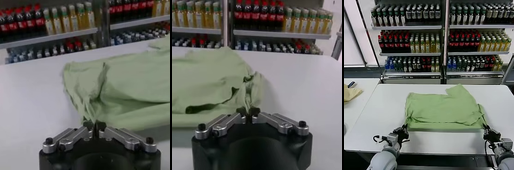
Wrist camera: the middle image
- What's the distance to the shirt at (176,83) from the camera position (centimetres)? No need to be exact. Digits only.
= 34
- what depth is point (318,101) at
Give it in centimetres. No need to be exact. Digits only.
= 33
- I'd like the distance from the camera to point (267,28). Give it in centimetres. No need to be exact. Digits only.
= 136
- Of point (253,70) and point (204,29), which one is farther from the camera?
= point (204,29)
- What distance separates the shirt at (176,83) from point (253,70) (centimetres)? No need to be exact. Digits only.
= 20
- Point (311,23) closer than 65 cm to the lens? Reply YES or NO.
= NO
